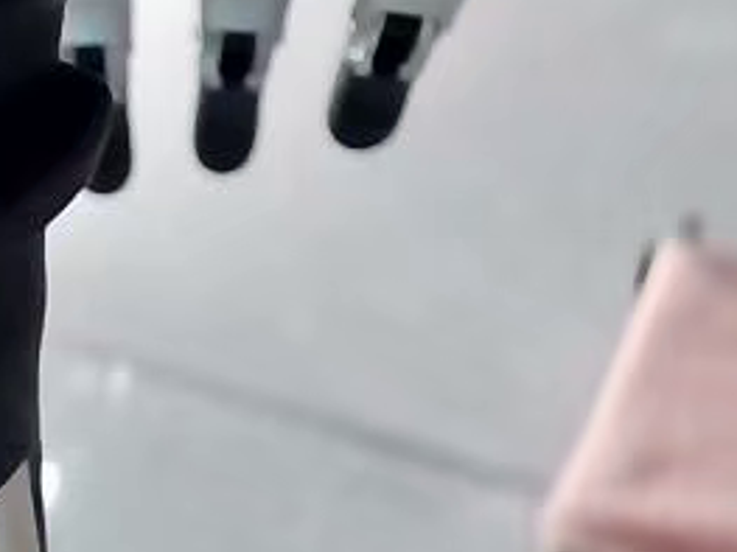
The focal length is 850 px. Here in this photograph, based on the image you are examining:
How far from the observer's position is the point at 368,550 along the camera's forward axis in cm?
66.5

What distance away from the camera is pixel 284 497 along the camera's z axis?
2.315 ft

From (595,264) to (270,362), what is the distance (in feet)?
1.038

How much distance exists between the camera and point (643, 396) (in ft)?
2.231

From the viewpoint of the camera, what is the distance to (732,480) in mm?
617

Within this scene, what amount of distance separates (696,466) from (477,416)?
0.563 ft

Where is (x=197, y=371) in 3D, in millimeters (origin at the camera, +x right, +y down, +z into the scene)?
(-163, 93, 811)

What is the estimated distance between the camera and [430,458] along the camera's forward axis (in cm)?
72.3

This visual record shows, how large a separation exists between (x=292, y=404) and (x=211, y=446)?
0.270 feet

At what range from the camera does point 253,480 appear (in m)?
0.720

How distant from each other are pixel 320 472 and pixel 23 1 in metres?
0.691

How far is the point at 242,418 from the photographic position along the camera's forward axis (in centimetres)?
76.9

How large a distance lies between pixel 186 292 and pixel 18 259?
850mm

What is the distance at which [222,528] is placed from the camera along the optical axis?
2.260 feet

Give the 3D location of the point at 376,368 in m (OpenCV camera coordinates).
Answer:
(0.005, 0.084, 0.798)

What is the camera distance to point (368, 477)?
714 millimetres

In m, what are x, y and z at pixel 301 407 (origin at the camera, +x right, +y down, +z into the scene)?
(-0.061, 0.118, 0.769)
